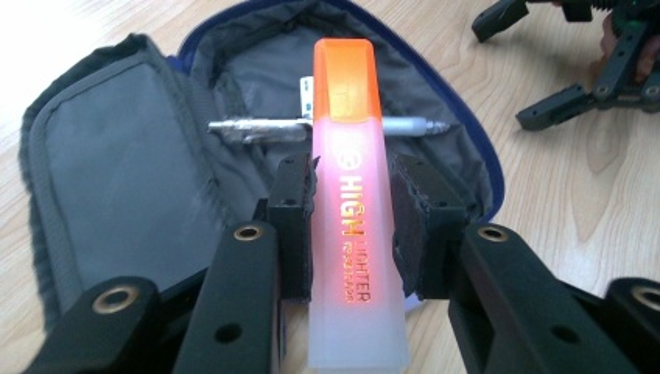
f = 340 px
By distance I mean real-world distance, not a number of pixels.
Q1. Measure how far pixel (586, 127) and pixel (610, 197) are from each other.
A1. 6 cm

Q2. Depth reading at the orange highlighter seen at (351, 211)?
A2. 10 cm

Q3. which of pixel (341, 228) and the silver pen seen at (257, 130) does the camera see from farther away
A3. the silver pen seen at (257, 130)

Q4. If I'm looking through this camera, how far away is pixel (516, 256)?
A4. 7 cm

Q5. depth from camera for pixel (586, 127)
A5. 25 cm

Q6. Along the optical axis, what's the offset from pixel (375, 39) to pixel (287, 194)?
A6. -15 cm

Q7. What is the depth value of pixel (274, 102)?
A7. 23 cm

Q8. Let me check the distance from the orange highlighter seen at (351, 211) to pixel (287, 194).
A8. 2 cm

